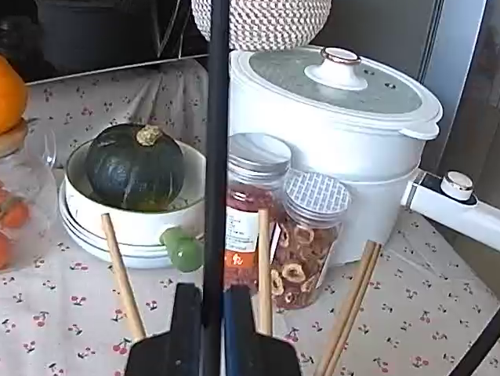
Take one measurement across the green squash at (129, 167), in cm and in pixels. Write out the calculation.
Real size ≈ 9.5 cm
Edge pixels: (85, 167), (184, 167)
Size in the image = 184 − 85 = 99 px
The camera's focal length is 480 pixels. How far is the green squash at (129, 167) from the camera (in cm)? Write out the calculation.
Distance from the camera = focal length × real size / size in the image = 480 × 9.5 / 99 = 46.1 cm
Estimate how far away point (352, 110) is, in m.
0.410
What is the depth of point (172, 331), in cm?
9.8
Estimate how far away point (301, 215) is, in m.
0.390
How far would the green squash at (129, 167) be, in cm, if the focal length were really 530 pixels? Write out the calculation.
Distance from the camera = focal length × real size / size in the image = 530 × 9.5 / 99 = 50.9 cm
